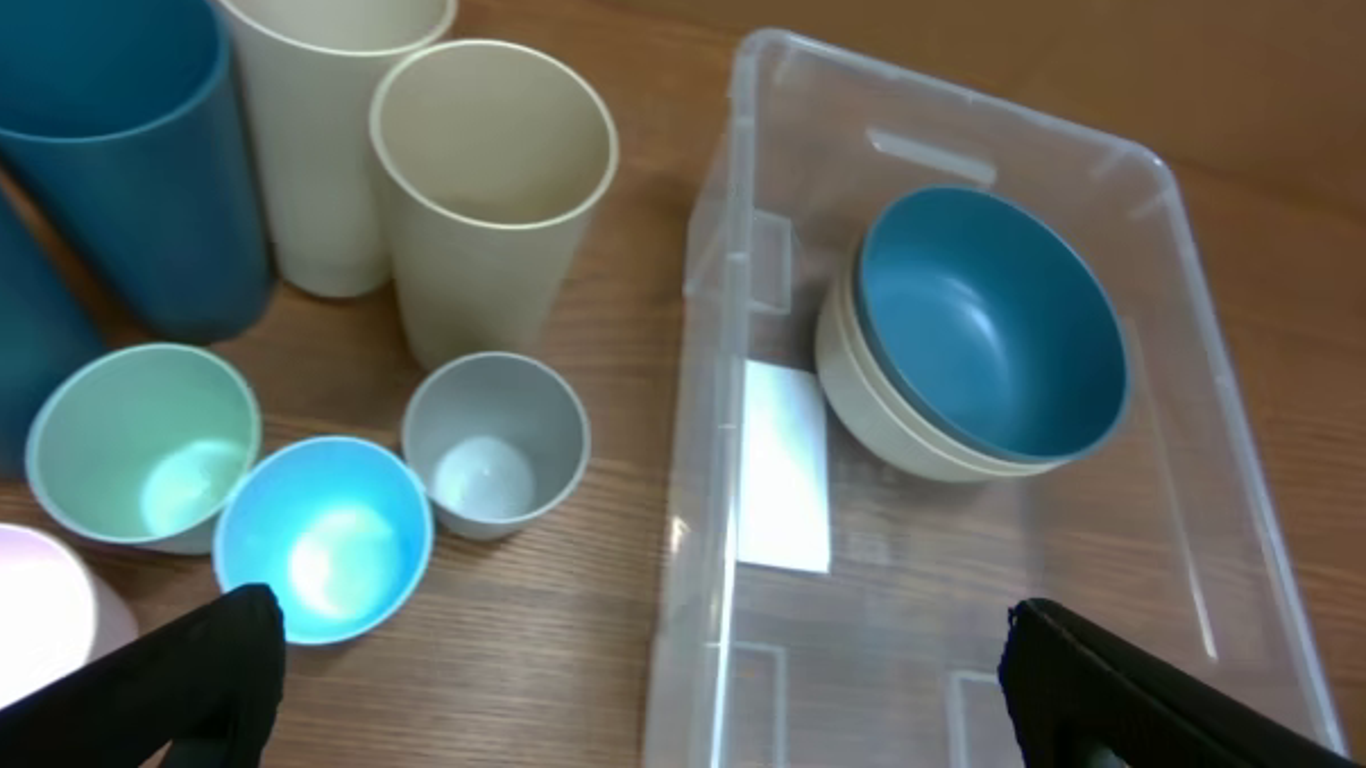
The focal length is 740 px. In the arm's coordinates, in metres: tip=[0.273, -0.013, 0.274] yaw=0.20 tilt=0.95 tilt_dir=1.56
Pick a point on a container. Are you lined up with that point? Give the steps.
Container: pixel (818, 669)
Spot straight below the gripper: (475, 696)
Offset right in the image ≈ 0.177 m
Offset up in the image ≈ 0.015 m
Image right, in the arm's axes = (cos(yaw), sin(yaw)) = (cos(0.20), sin(0.20)) = (0.980, 0.199)
Image up, in the arm's axes = (-sin(yaw), cos(yaw)) = (-0.199, 0.980)
Move = offset right × image right + offset up × image up = 0.177 × (0.980, 0.199) + 0.015 × (-0.199, 0.980) = (0.170, 0.050) m
New position = tip + move = (0.273, -0.013) + (0.170, 0.050) = (0.443, 0.037) m
Distance to move = √(0.170² + 0.050²) = 0.177 m
Lined up (within 0.02 m)? 0.177 ≥ 0.02, so no
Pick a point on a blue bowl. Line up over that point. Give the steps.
Blue bowl: pixel (986, 311)
Spot straight below the gripper: (475, 696)
Offset right in the image ≈ 0.292 m
Offset up in the image ≈ 0.228 m
Image right, in the arm's axes = (cos(yaw), sin(yaw)) = (cos(0.20), sin(0.20)) = (0.980, 0.199)
Image up, in the arm's axes = (-sin(yaw), cos(yaw)) = (-0.199, 0.980)
Move = offset right × image right + offset up × image up = 0.292 × (0.980, 0.199) + 0.228 × (-0.199, 0.980) = (0.241, 0.282) m
New position = tip + move = (0.273, -0.013) + (0.241, 0.282) = (0.514, 0.269) m
Distance to move = √(0.241² + 0.282²) = 0.371 m
Lined up before moving (within 0.02 m)? 0.371 ≥ 0.02, so no
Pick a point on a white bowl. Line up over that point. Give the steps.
White bowl: pixel (880, 417)
Spot straight below the gripper: (475, 696)
Offset right in the image ≈ 0.192 m
Offset up in the image ≈ 0.137 m
Image right, in the arm's axes = (cos(yaw), sin(yaw)) = (cos(0.20), sin(0.20)) = (0.980, 0.199)
Image up, in the arm's axes = (-sin(yaw), cos(yaw)) = (-0.199, 0.980)
Move = offset right × image right + offset up × image up = 0.192 × (0.980, 0.199) + 0.137 × (-0.199, 0.980) = (0.161, 0.172) m
New position = tip + move = (0.273, -0.013) + (0.161, 0.172) = (0.434, 0.159) m
Distance to move = √(0.161² + 0.172²) = 0.236 m
Lined up before moving (within 0.02 m)? 0.236 ≥ 0.02, so no
